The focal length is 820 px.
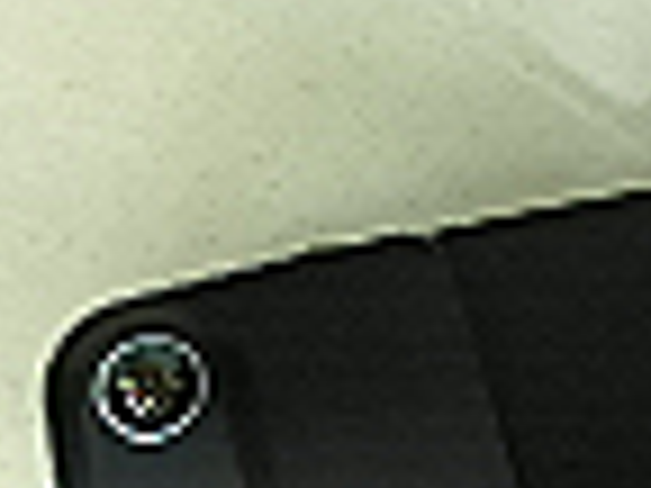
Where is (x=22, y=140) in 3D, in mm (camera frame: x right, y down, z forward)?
(-258, -90, 783)

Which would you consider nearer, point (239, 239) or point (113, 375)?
point (113, 375)

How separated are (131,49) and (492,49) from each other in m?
0.349

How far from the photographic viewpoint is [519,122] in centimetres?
82.2

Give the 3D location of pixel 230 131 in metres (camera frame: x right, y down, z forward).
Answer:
(-0.084, -0.105, 0.798)

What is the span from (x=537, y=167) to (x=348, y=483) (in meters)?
0.486

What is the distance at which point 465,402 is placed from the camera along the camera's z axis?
434 millimetres

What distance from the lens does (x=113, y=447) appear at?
0.431 metres

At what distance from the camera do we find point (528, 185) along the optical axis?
804mm

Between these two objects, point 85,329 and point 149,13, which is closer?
point 85,329

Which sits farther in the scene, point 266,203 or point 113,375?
point 266,203

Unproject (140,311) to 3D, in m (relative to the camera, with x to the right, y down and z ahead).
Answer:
(-0.094, 0.036, 0.453)

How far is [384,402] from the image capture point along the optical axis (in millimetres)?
433

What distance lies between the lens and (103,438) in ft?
1.415

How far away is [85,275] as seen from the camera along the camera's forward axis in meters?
0.746

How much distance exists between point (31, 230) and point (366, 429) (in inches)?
17.34

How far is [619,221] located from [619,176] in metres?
0.311

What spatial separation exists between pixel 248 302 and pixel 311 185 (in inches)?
13.35

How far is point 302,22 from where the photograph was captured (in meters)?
0.833

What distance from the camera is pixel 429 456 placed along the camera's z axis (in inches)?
16.56

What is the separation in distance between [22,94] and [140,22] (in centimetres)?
12.3
